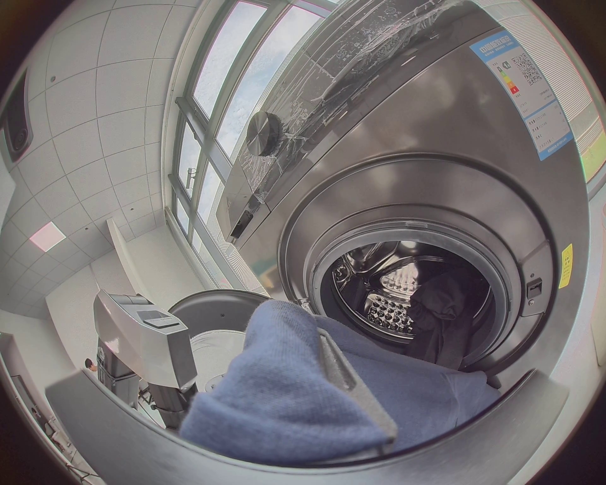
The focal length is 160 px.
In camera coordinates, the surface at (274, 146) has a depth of 18.6 cm.
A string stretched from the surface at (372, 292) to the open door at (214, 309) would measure 50.0 cm.
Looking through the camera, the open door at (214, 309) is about 30.1 cm away.
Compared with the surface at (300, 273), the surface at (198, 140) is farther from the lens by 105.9 cm.
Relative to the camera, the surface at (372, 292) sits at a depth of 54.7 cm.
